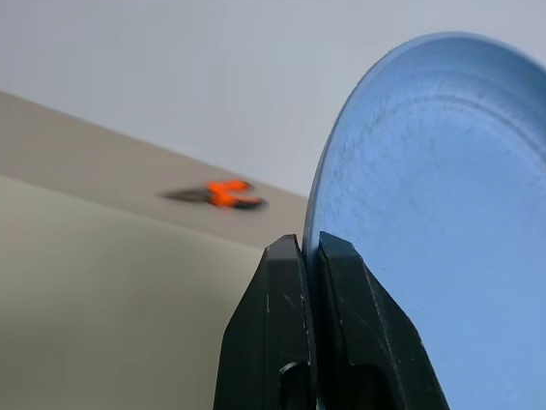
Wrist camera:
Which one is closer up, the point at (400,290) or the point at (305,349)? Answer: the point at (305,349)
Distance from camera: which is greater, the point at (424,280) or the point at (474,181)? Answer: the point at (474,181)
Find the depth of the point at (454,393). Answer: 12.6 cm
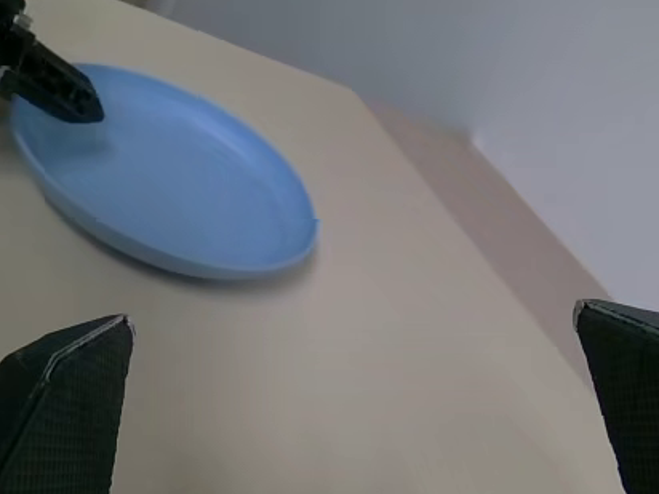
Which one is closer up, the point at (8,448) or the point at (106,280)? Answer: the point at (8,448)
Distance from camera: which is greater, the point at (346,416) or the point at (288,466)? Answer: the point at (346,416)
Find the depth of the point at (205,194). Answer: 40.2 cm
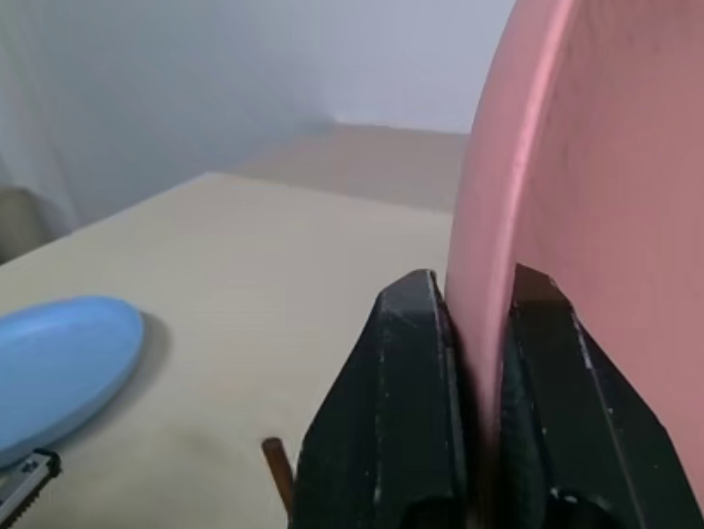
Which one is closer up, the point at (412,316) or the point at (615,171)? Answer: the point at (412,316)
Distance from camera: which is greater, the point at (469,378) or the point at (598,154)? Answer: the point at (598,154)
Find the depth of the point at (522,107). Answer: 6.9 cm
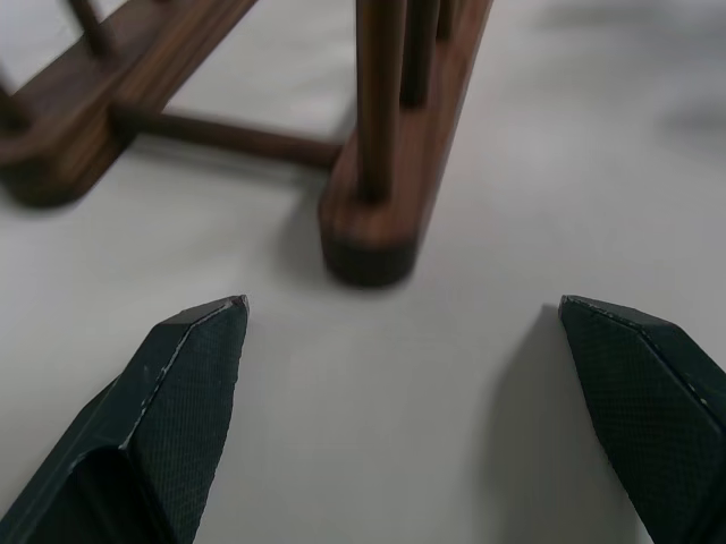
Which one is closer up, the point at (208,258) or the point at (461,494)? Answer: the point at (461,494)
Distance from camera: which is greater, the point at (650,366) or the point at (49,197)? Answer: the point at (49,197)
Find the depth of the point at (542,373). Answer: 9.7 cm
